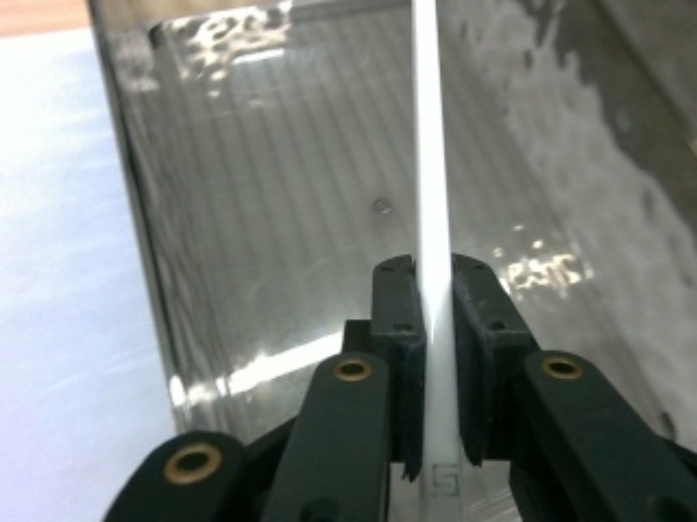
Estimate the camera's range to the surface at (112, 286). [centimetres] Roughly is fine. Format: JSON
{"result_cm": 18}

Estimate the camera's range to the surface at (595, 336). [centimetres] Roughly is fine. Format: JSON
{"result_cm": 18}

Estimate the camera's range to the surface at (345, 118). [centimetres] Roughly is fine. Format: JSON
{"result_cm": 22}

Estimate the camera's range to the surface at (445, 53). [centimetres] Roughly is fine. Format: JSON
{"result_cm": 24}

